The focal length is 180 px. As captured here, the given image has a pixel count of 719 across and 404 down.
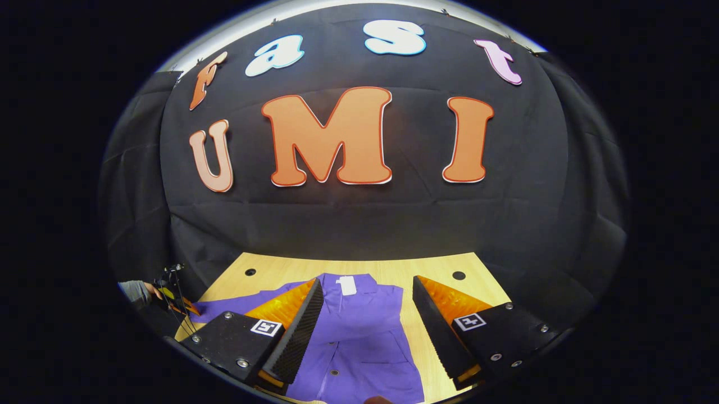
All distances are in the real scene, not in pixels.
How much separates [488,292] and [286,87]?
94.9 cm

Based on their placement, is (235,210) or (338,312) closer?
(338,312)

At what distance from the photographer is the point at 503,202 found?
0.512 metres

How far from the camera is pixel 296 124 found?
0.404 metres

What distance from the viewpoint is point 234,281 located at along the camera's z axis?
54.1 centimetres

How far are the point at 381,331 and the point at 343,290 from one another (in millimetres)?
223

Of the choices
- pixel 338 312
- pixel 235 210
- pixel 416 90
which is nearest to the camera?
pixel 416 90

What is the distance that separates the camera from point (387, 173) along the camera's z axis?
47.4 cm

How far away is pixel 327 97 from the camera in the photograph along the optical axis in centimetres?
36.8

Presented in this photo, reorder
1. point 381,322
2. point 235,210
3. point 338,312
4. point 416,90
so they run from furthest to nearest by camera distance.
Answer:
1. point 235,210
2. point 338,312
3. point 381,322
4. point 416,90

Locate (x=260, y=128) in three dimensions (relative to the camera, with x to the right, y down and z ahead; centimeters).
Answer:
(-28.7, -25.7, 41.3)

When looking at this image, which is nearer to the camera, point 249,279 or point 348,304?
point 348,304

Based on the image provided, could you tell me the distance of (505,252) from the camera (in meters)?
0.640

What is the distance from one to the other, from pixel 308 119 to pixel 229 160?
0.327 m

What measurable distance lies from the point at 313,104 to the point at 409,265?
700mm

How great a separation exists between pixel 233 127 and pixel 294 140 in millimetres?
242

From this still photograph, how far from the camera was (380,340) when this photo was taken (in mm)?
329

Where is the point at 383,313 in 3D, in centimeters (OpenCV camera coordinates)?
(6.5, 34.4, 42.8)

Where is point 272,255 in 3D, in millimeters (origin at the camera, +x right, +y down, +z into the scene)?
(-397, 246, 719)

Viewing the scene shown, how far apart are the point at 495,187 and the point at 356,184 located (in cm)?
46.5

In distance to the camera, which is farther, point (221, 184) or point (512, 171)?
point (221, 184)

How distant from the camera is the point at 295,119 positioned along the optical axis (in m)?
0.396

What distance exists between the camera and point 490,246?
2.081 feet
